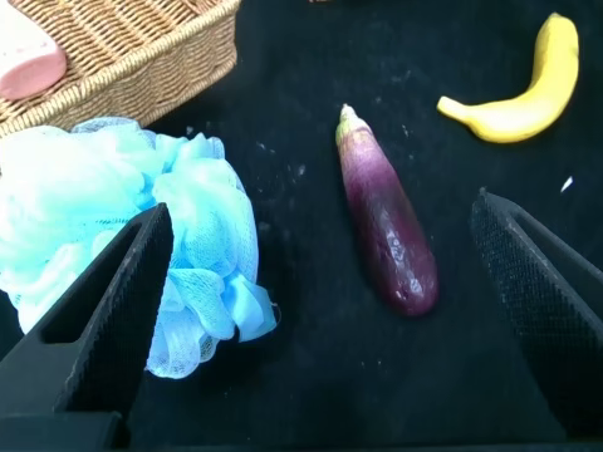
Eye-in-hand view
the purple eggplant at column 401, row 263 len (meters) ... 0.15
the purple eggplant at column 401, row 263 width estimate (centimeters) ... 4
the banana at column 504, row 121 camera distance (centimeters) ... 33
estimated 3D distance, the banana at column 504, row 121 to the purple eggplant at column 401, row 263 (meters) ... 0.17
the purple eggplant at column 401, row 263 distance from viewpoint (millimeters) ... 258
